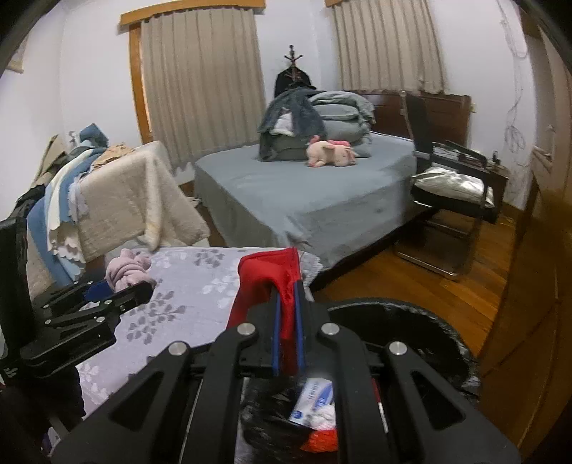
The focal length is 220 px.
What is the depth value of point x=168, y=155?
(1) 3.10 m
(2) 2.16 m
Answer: 2
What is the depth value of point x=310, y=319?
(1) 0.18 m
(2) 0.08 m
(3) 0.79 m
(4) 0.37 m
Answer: 2
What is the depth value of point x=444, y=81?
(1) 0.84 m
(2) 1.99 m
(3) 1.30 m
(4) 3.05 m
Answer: 3
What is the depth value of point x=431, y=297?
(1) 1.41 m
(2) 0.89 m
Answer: 2
